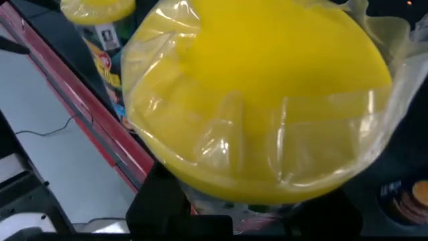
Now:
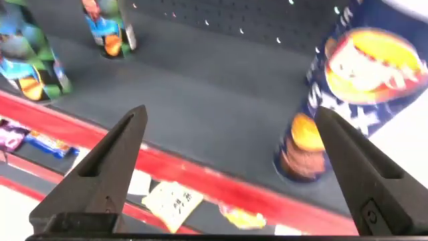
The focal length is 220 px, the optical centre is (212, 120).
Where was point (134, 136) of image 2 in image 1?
on the gripper
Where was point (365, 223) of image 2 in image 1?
on the gripper
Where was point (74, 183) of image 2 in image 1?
on the gripper
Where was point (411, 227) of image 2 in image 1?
on the gripper
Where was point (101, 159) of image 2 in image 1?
on the gripper
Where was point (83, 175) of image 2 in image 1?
on the gripper
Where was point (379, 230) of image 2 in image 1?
on the gripper
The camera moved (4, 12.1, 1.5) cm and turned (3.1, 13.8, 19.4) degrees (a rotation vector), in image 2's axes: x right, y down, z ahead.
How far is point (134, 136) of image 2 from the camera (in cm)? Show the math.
Same point in image 1: it moves with the camera, so can't triangulate
Depth by eye: about 10.6 cm
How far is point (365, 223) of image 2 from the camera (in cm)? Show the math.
Same point in image 1: it moves with the camera, so can't triangulate
Depth by eye: about 8.0 cm
